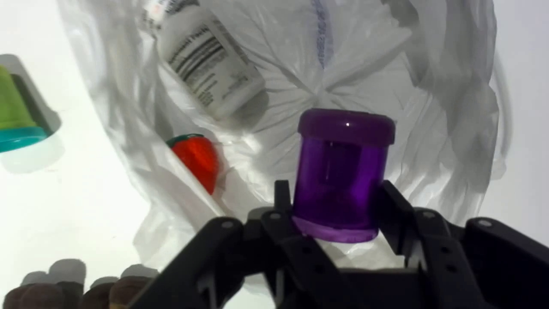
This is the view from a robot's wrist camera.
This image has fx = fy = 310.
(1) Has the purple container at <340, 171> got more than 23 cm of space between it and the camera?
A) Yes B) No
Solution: B
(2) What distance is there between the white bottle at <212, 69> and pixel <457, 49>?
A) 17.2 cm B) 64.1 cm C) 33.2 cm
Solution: A
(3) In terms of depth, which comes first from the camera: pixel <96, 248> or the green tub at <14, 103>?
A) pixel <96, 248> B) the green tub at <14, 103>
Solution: B
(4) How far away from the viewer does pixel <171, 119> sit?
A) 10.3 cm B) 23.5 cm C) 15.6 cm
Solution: B
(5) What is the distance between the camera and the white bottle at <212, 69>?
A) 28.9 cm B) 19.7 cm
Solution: B
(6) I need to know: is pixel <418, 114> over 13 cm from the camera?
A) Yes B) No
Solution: A
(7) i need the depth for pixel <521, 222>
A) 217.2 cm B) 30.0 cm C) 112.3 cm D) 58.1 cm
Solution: B
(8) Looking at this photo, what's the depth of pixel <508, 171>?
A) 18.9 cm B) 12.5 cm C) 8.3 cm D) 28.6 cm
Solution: D
